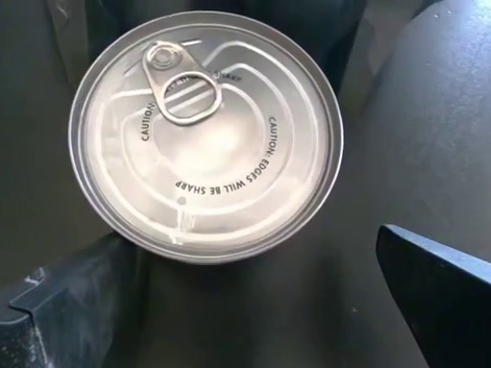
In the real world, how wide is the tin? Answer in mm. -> About 77 millimetres
